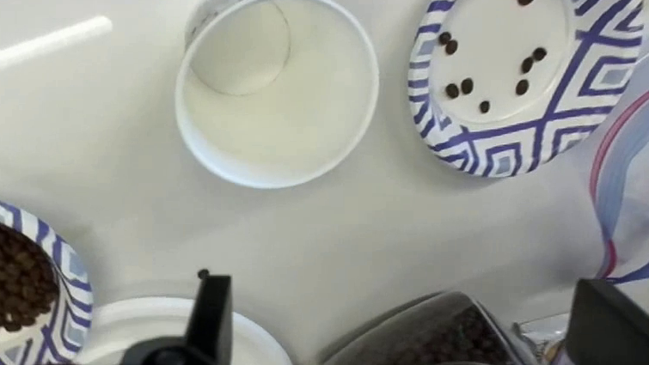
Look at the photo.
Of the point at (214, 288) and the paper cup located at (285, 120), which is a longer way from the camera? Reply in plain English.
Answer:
The paper cup located at (285, 120), by depth.
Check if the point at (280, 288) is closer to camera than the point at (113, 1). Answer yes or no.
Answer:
no
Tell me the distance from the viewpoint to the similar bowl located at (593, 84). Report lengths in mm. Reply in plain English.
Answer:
It's about 425 millimetres away.
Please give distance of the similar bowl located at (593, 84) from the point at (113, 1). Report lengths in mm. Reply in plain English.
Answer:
They're about 300 millimetres apart.
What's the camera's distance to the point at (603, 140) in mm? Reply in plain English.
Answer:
About 429 millimetres.
